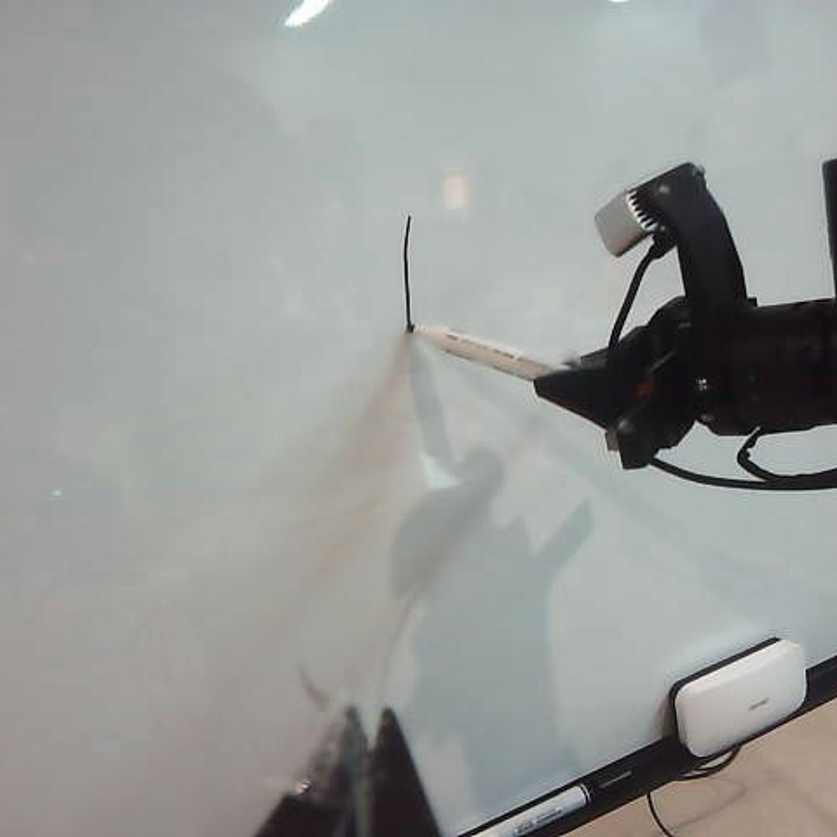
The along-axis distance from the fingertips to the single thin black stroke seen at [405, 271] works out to 413 mm.
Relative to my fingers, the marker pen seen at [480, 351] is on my right.
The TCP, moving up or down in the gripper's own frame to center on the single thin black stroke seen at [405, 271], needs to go 78 mm down.
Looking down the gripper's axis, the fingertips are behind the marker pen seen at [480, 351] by 391 mm.
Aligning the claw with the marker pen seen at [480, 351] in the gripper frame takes 29 mm right and 123 mm down.
